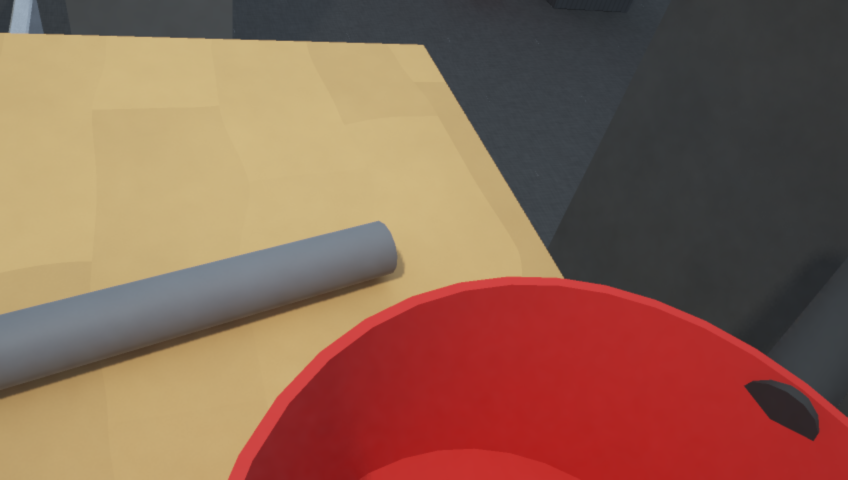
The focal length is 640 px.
Depth-wise, of the spot at (54, 344) and the spot at (806, 440), the nearer is the spot at (806, 440).
From the spot at (532, 435) to the spot at (54, 344) it is 167 millimetres.
The camera sees the spot at (222, 284) at a depth of 244 millimetres.
The actual distance between the spot at (418, 249) and the spot at (806, 440) is close to 182 millimetres.
The distance separating the spot at (654, 454) and the spot at (139, 185) is roughly 249 millimetres.
